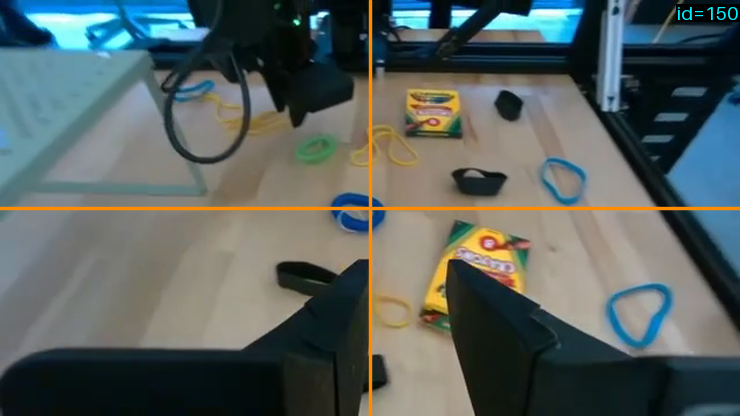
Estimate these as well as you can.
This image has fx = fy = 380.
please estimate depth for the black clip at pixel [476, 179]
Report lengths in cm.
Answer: 39.1
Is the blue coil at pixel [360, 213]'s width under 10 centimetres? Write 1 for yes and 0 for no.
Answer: 1
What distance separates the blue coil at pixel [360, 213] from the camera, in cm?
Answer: 38.3
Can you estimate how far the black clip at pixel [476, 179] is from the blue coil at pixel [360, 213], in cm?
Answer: 12.7
